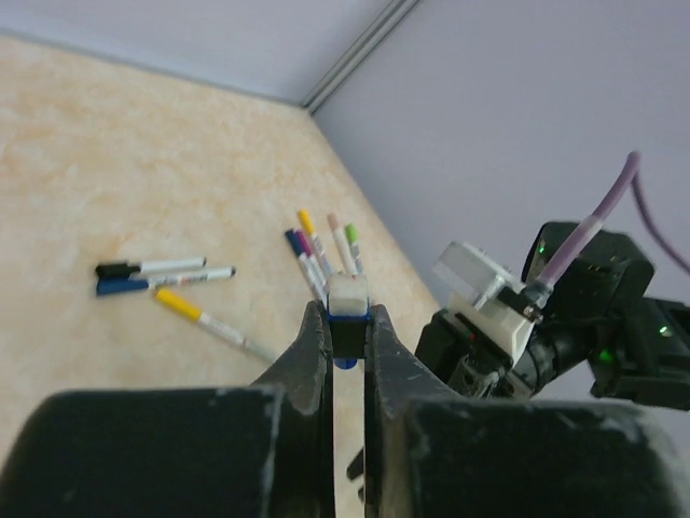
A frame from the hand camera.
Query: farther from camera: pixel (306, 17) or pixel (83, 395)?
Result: pixel (306, 17)
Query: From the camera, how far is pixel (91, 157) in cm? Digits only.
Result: 40.1
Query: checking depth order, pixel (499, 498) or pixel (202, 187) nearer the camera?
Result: pixel (499, 498)
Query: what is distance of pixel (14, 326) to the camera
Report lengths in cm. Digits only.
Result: 27.8
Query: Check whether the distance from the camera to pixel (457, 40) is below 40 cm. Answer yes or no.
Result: no
